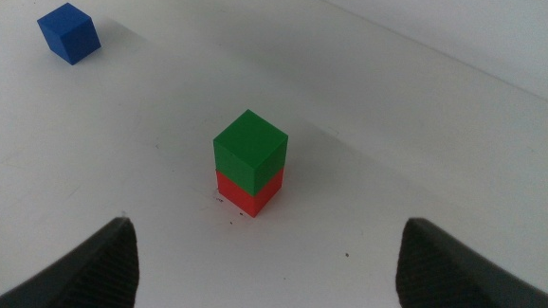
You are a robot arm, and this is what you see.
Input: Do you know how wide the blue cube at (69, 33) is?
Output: About 2.9 inches across.
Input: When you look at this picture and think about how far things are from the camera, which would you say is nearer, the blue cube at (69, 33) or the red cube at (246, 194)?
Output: The red cube is closer.
